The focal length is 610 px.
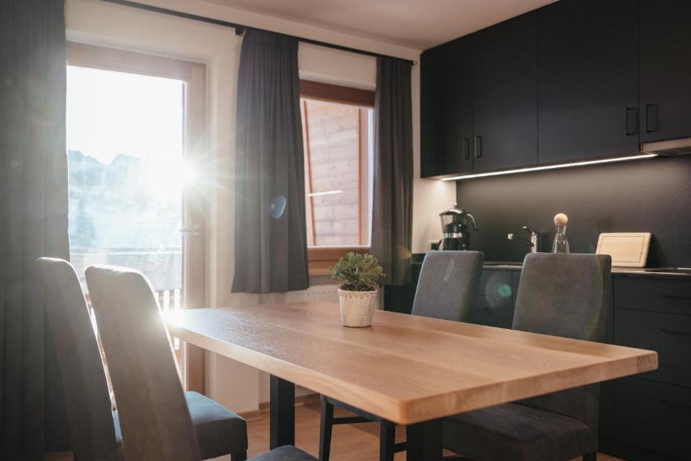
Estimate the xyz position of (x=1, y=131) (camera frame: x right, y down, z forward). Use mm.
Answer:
(-1615, -463, 2842)

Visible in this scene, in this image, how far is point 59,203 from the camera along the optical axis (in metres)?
2.98

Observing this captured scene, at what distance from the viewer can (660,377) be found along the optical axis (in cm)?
280

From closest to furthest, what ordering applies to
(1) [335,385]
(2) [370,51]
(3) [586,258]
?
(1) [335,385]
(3) [586,258]
(2) [370,51]

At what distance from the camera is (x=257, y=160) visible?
365 cm

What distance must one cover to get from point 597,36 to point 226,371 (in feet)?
9.28

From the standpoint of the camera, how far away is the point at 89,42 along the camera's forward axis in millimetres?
3237

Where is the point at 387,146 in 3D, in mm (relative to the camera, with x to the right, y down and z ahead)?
(291, -584, 4220)

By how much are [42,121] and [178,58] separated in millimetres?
920

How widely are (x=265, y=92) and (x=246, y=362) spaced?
248 centimetres

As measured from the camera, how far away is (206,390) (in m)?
3.58

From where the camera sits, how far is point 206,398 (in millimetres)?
2167

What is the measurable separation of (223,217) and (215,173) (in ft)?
0.87

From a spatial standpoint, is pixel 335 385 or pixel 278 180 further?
pixel 278 180

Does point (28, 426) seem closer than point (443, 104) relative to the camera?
Yes

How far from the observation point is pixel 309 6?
3633 mm

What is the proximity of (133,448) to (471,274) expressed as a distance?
1569mm

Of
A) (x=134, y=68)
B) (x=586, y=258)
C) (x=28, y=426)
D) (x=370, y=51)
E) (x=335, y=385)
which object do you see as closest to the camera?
(x=335, y=385)

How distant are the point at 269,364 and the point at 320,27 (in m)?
3.08

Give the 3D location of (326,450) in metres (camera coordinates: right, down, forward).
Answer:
(-0.08, 0.88, 2.43)

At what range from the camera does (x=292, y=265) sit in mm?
3777

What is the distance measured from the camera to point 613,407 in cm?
297

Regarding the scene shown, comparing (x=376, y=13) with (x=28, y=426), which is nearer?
(x=28, y=426)
